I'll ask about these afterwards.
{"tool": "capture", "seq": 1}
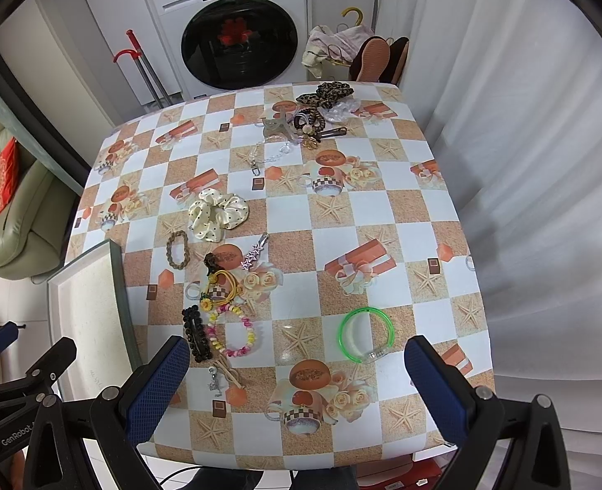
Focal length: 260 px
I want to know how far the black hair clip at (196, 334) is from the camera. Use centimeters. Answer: About 31.9 cm
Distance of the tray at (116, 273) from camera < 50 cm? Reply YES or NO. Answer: YES
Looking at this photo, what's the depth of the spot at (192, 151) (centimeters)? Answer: About 45.8 cm
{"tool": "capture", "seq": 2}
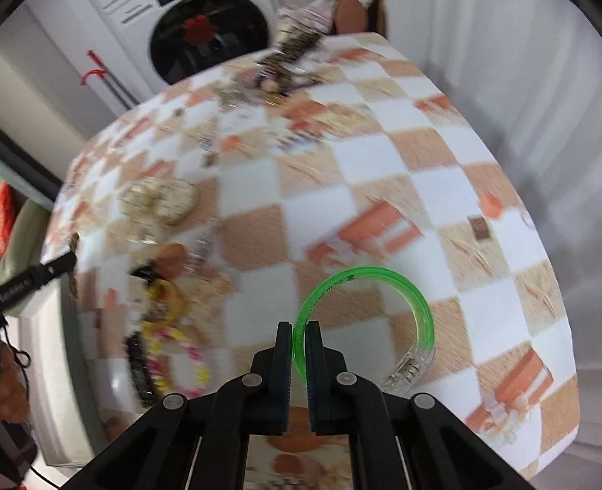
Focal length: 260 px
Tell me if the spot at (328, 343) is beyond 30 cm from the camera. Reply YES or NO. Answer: NO
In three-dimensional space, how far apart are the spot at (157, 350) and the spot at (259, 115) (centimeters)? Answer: About 31.5 cm
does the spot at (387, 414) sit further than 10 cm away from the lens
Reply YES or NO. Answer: NO
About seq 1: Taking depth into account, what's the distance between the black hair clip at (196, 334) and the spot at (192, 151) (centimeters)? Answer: About 35.0 cm
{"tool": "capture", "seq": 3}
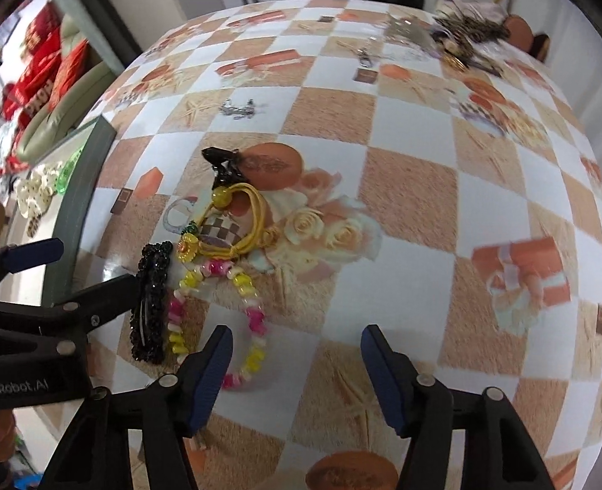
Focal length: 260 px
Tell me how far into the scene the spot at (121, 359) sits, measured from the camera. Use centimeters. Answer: About 13.5 cm
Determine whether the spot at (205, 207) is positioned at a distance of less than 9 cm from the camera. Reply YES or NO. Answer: NO
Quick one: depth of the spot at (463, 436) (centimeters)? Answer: About 9.3 cm
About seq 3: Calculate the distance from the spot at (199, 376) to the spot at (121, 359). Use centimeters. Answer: About 12.0 cm
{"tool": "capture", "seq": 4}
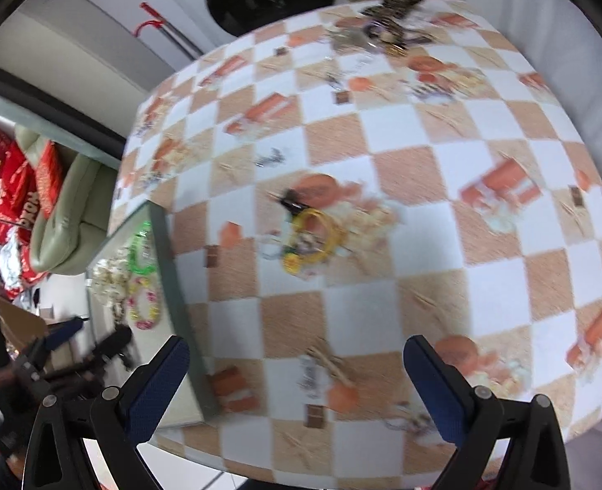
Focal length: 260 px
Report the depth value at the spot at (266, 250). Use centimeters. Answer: About 26.1 cm
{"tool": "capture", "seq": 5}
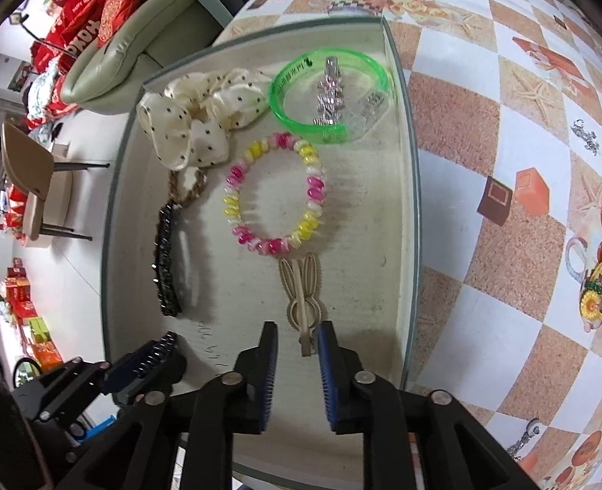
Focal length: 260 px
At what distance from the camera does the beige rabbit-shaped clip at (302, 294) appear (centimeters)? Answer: About 13.8 cm
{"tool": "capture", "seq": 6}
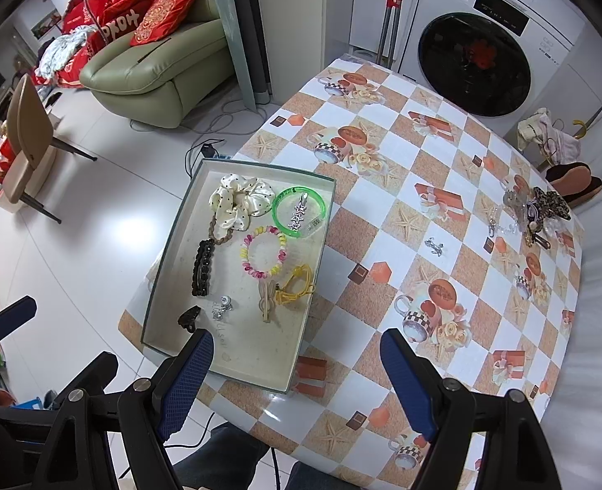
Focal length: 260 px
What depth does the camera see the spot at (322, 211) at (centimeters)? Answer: About 35.7 cm
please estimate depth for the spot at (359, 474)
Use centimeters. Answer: About 24.8 cm
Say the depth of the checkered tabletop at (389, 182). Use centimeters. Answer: About 39.0 cm
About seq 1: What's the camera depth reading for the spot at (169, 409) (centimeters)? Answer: About 28.0 cm
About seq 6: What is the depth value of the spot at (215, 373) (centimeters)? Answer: About 27.7 cm
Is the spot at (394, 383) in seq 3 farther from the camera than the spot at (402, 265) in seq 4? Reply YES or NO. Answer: NO
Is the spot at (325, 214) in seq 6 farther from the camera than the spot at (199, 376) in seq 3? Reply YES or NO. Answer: YES
